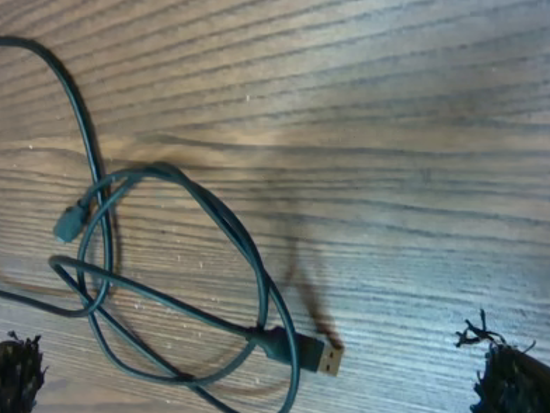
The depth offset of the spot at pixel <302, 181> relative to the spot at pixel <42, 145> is -5 cm.
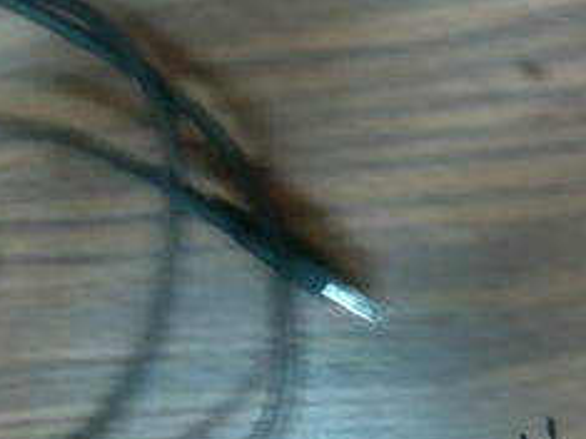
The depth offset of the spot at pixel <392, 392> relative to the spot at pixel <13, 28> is 3 cm.
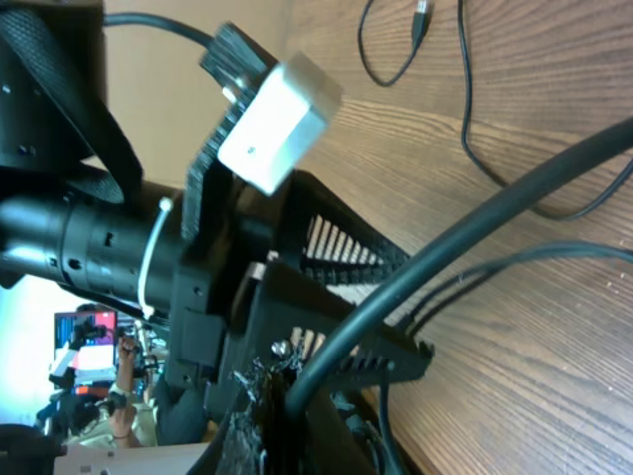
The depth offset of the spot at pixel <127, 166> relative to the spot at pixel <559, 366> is -17 cm.
